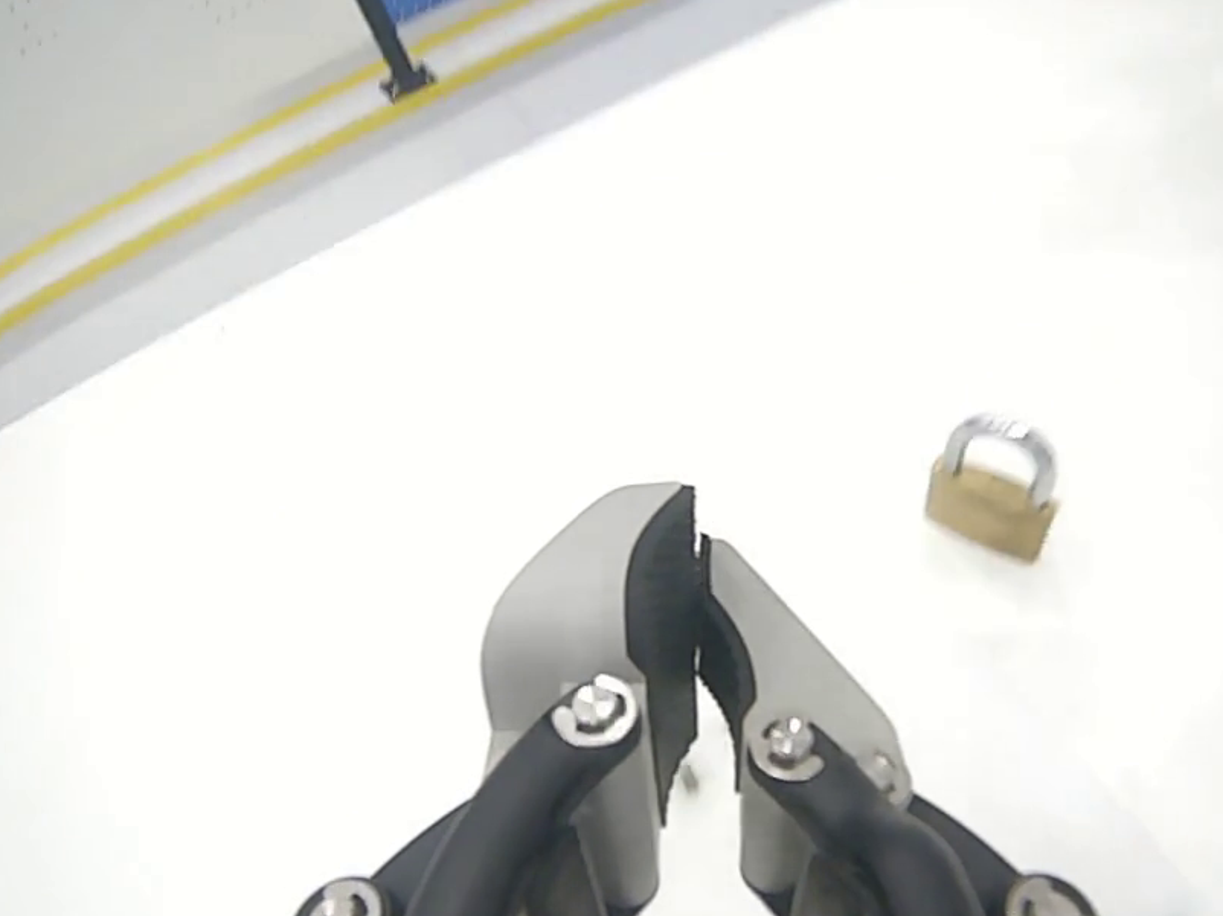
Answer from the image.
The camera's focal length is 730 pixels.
grip width for the brass padlock	0.04 meters
depth at the brass padlock	0.25 meters
